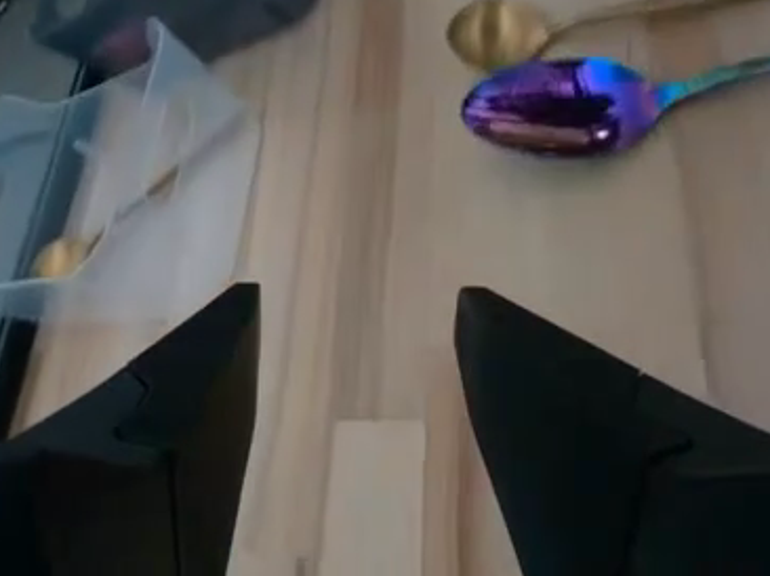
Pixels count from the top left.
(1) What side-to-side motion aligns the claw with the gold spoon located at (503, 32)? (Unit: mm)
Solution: 68 mm right, roughly.
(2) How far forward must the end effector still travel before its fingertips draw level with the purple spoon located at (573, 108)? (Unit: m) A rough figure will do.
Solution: Something like 0.14 m.
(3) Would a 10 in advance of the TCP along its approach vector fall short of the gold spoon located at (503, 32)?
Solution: nope
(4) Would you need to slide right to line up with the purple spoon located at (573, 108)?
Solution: yep
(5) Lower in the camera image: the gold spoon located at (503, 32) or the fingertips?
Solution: In the camera image, the fingertips appear lower than the gold spoon located at (503, 32).
